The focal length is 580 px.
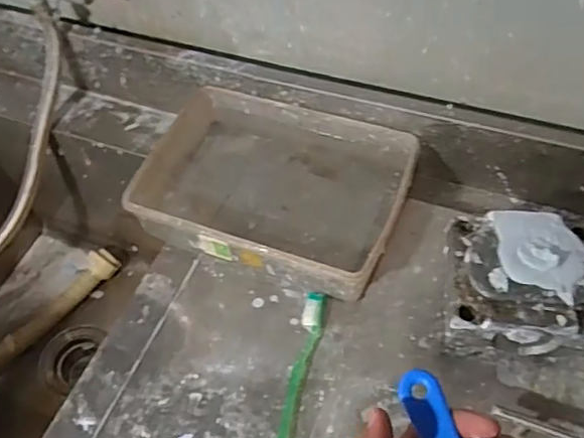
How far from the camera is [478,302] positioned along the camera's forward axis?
1.587 feet

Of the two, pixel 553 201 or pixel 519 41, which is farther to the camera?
pixel 553 201

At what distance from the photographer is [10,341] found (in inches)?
34.46

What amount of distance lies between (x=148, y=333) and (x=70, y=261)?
45.8 centimetres

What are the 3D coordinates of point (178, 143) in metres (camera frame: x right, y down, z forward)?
(-0.130, -0.087, 0.673)

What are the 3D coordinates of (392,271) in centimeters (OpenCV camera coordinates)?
(10.0, 5.3, 58.1)

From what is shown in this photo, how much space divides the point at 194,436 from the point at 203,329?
107mm

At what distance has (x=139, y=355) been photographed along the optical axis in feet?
1.885

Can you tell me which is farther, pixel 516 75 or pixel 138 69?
pixel 138 69

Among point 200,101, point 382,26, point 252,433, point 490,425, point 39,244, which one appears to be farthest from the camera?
point 39,244

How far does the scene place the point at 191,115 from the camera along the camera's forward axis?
2.241ft

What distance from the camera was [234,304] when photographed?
0.599 meters

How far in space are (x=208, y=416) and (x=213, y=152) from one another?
311mm

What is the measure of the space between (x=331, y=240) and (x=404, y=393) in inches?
12.42

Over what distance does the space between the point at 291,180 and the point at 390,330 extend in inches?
8.37

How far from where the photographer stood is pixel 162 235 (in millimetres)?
641

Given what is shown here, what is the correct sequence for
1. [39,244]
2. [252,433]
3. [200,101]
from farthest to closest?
[39,244]
[200,101]
[252,433]

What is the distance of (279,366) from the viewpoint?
0.556m

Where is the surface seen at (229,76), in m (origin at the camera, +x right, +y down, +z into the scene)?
(-0.073, -0.166, 0.680)

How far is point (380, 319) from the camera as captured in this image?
0.553 meters

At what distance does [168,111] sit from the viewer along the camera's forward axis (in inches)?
29.63

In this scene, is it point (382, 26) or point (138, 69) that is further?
point (138, 69)

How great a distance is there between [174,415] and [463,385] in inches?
10.46
